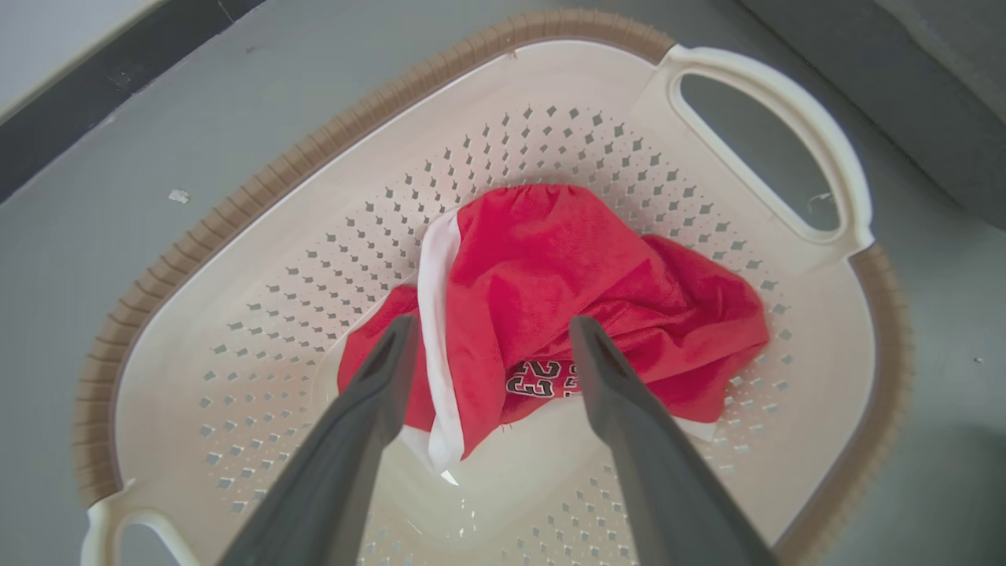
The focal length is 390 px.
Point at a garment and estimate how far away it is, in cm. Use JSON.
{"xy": [532, 258], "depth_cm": 22.6}
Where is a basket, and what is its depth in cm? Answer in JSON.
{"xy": [546, 103], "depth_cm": 20.3}
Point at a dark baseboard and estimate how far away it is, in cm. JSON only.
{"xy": [127, 52], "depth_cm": 29.7}
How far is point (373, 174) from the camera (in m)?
0.18
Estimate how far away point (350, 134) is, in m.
0.15
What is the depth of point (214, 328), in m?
0.17
